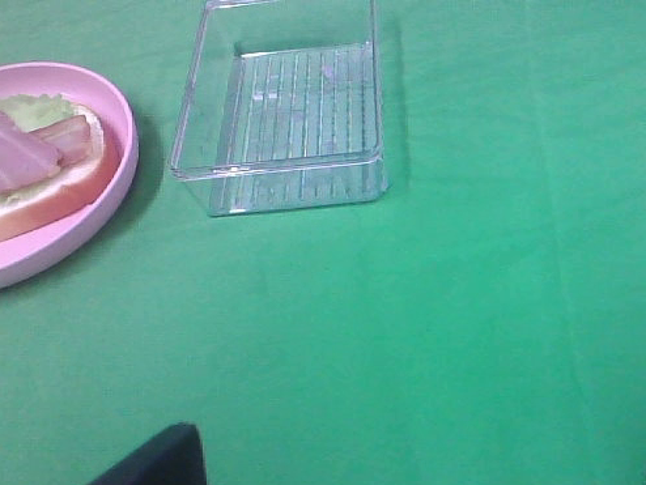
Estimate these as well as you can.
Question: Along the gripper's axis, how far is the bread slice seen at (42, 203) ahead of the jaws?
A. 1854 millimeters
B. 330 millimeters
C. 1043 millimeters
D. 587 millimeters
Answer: B. 330 millimeters

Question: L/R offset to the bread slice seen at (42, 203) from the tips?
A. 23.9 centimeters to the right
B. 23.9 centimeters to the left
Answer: B. 23.9 centimeters to the left

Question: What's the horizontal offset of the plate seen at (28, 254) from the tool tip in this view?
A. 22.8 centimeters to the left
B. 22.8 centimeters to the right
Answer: A. 22.8 centimeters to the left

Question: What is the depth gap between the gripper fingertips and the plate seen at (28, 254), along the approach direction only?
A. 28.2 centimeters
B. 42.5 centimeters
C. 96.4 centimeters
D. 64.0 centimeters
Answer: A. 28.2 centimeters

